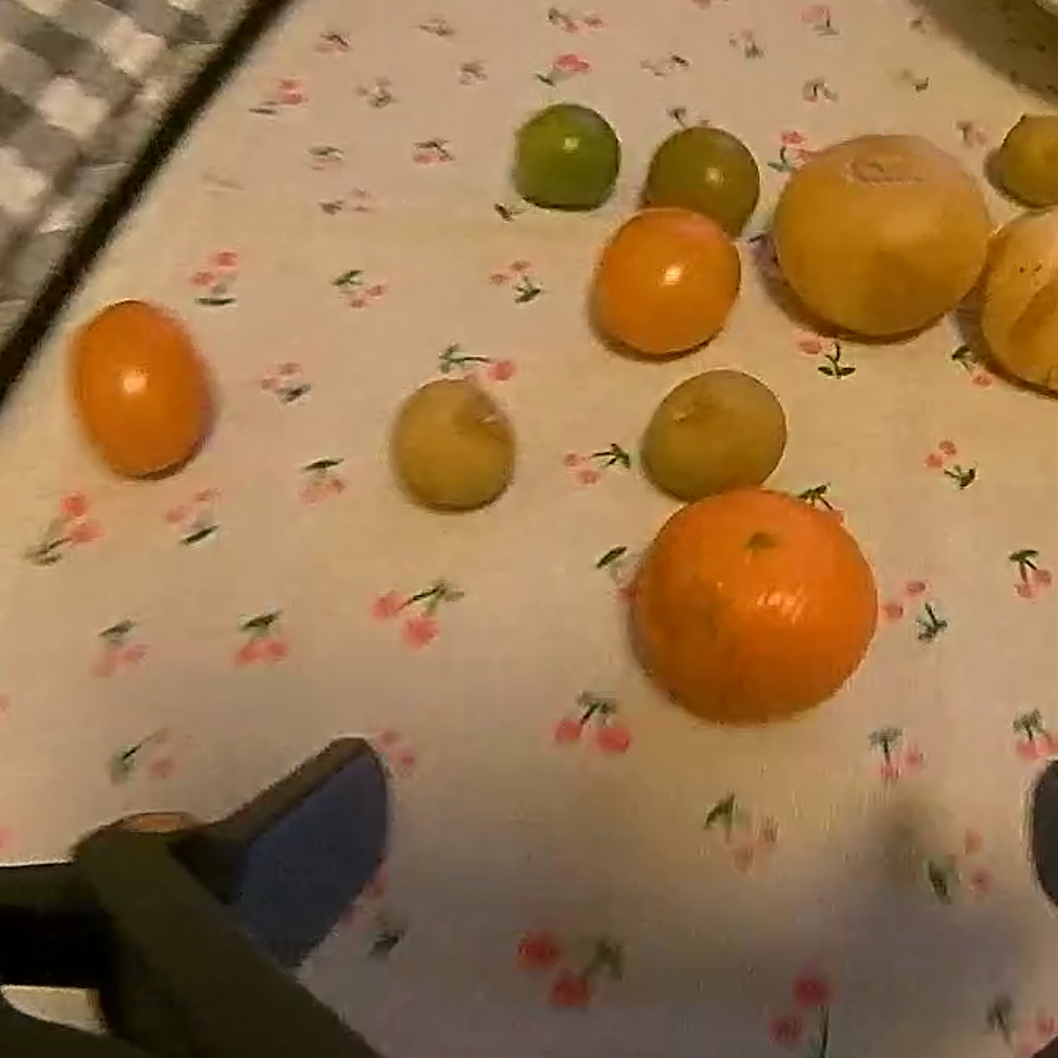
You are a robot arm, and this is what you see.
Rotating the image by a full turn, which half holds the large yellow-orange fruit at (878,229), right or left?

Right.

If this image were displayed normally, would the large yellow-orange fruit at (878,229) show up on the right or left half?

Right.

